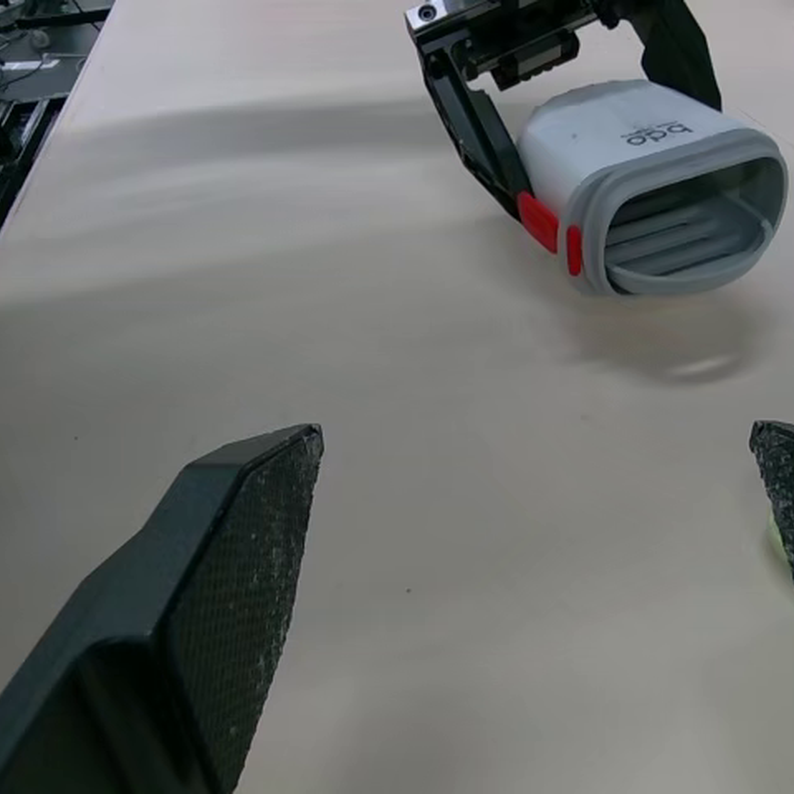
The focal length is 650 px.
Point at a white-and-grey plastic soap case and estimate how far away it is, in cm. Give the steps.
Location: (642, 205)
Endpoints: (533, 187), (786, 187)
Size in pixels = 786 - 533 = 253 px
True size ≈ 8.0 cm
Distance = focal length * true size / size in pixels = 650 * 8.0 / 253 = 20.6 cm
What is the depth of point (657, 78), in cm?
23.5
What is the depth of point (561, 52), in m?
0.245
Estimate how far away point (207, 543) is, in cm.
6.3
